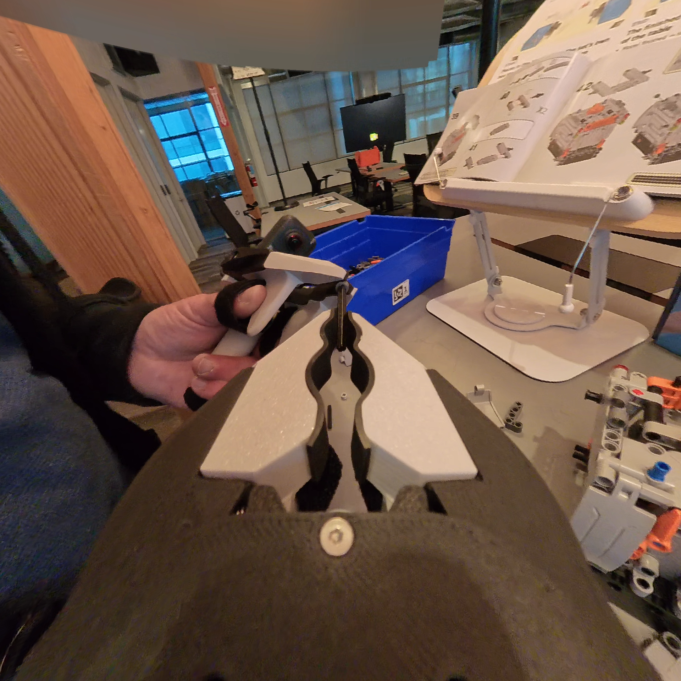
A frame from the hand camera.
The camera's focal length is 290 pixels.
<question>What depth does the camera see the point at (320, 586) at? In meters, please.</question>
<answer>The camera is 0.044 meters from the point at (320, 586).</answer>
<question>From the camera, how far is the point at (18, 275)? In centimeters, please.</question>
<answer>Around 18.3 centimeters.</answer>
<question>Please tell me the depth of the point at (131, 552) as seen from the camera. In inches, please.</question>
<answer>Approximately 2.0 inches.</answer>
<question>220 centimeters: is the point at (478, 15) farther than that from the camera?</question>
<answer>Yes</answer>
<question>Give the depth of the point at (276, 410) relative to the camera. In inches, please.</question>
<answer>Roughly 3.1 inches from the viewpoint.</answer>
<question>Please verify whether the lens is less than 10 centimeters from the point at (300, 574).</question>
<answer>Yes</answer>
